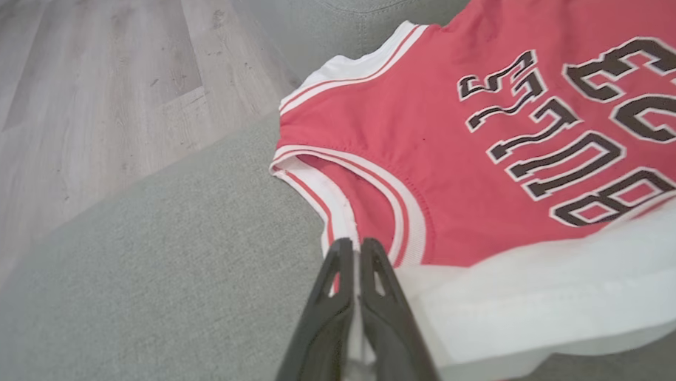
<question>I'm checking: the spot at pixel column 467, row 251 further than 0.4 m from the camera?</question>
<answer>no</answer>
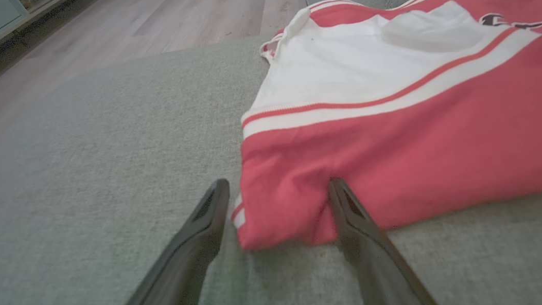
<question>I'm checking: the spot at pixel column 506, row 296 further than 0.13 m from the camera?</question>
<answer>no</answer>
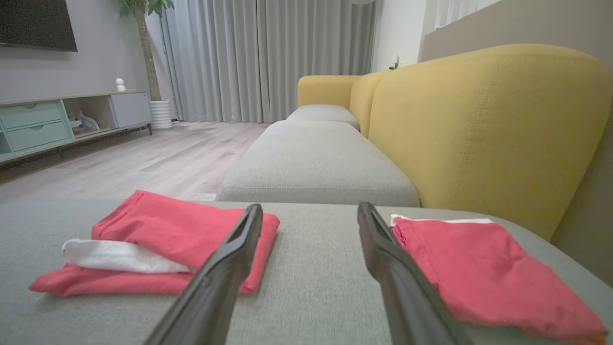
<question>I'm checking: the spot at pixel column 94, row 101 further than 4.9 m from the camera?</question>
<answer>no</answer>
